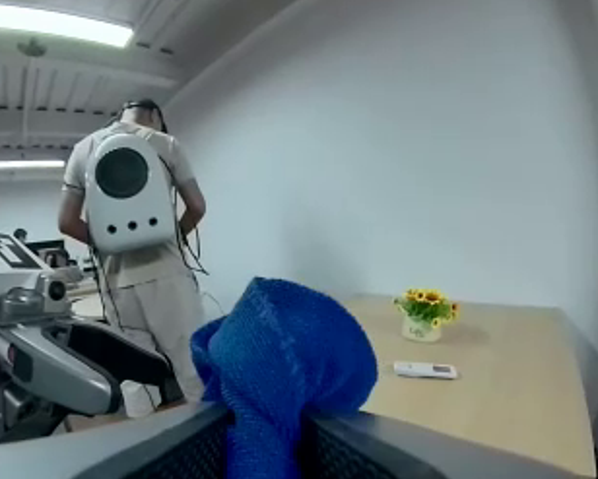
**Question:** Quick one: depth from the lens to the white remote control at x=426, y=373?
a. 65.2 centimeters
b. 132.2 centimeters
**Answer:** a.

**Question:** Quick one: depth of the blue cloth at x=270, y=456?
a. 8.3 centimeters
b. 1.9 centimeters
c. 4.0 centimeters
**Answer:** a.

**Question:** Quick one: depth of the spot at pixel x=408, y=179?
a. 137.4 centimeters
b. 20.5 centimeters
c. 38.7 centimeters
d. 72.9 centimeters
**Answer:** a.

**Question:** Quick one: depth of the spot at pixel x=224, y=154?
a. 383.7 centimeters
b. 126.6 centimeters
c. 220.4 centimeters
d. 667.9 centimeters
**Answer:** c.

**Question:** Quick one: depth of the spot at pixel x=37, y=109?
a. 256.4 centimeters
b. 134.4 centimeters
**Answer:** a.

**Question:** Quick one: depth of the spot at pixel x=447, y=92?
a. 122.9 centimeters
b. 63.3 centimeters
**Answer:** a.

